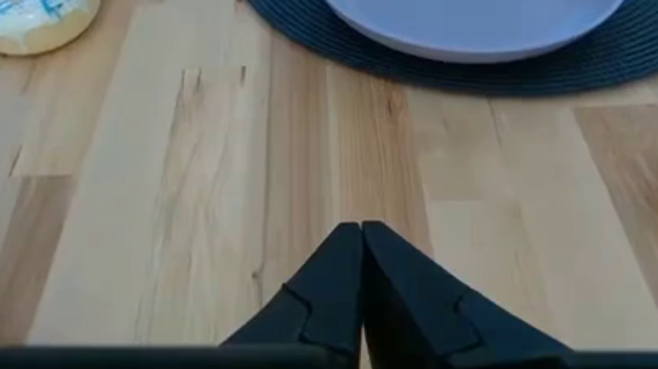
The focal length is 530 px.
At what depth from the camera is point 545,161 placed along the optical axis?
26.8cm

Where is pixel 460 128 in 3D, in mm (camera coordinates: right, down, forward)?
(69, -30, 283)

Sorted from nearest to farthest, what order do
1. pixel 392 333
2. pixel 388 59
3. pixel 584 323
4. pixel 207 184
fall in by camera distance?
pixel 392 333 < pixel 584 323 < pixel 207 184 < pixel 388 59

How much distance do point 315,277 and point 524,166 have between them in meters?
0.21

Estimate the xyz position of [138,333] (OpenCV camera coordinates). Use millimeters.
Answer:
(-79, 62, 222)

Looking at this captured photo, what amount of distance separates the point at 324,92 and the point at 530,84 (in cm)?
11.5

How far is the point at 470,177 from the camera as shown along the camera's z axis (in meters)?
0.27

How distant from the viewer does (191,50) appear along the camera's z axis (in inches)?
13.00

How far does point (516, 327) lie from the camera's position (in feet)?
0.21

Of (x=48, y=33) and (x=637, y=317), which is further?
(x=48, y=33)

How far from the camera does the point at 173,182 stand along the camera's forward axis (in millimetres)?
268

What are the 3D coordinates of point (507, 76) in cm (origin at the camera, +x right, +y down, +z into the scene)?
(10.1, -6.2, 30.1)

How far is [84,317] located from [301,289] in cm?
18.7

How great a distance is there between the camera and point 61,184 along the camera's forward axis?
0.27 m

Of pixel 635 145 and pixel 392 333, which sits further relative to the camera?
pixel 635 145

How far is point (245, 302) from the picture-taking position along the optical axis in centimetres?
22.9

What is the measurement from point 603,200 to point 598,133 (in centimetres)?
4.4

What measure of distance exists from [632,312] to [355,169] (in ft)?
0.44

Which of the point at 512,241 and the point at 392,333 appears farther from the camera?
the point at 512,241

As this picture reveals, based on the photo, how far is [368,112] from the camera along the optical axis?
293 mm

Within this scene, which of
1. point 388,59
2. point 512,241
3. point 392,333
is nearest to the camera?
point 392,333

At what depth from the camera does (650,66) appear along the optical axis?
11.84 inches

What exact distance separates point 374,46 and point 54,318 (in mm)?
222
